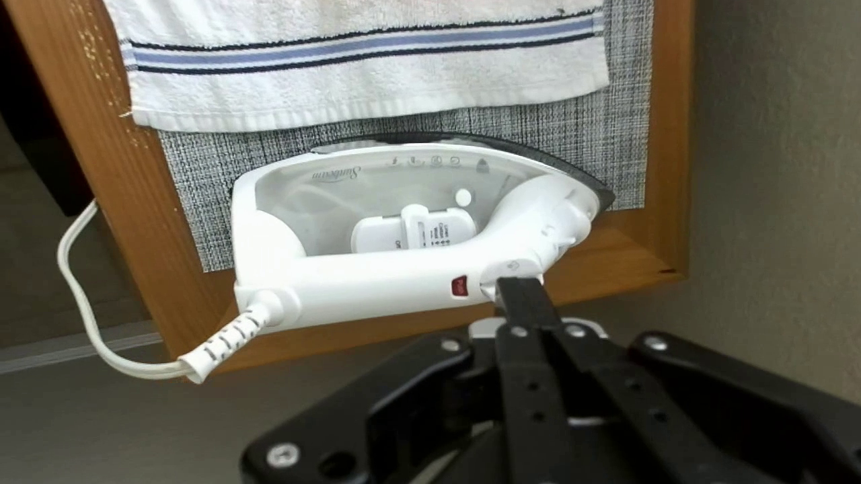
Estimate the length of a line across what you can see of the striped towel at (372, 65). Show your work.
Real span ~ 29.9 cm
Edges: (125, 65), (606, 65)
Span in the image = 606 - 125 = 481 px
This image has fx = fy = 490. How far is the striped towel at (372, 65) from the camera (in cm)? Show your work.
Depth = focal length * real span / span in the image = 490 * 29.9 / 481 = 30.5 cm
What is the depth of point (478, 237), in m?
0.257
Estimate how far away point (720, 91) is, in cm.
40.9
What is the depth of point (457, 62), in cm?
31.5
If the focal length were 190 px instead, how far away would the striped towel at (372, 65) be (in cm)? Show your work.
Depth = focal length * real span / span in the image = 190 * 29.9 / 481 = 11.8 cm
